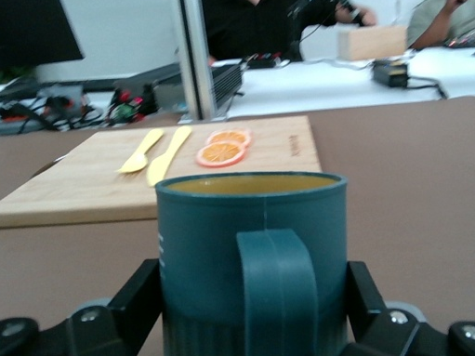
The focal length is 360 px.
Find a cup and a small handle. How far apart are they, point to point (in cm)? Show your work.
Cup: pixel (252, 243), depth ~ 10.5 cm
Small handle: pixel (279, 276), depth ~ 9.8 cm
Gap in the image plane ~ 1.1 cm
Depth gap = 10.5 - 9.8 = 0.7 cm
Distance = sqrt(gap in the image plane**2 + depth gap**2) = sqrt(1.1**2 + 0.7**2) = 1.3 cm
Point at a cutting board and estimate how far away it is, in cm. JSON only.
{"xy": [83, 190], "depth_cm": 37.1}
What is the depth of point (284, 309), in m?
0.096
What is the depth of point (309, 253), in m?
0.116
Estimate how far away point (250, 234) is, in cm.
10.8
